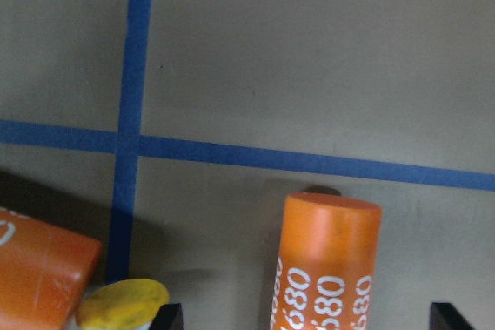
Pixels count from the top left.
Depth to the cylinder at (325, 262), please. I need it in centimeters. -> 17.3 cm
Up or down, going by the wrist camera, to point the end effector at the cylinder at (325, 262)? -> up
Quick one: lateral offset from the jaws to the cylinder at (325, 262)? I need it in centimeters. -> 0.8 cm right
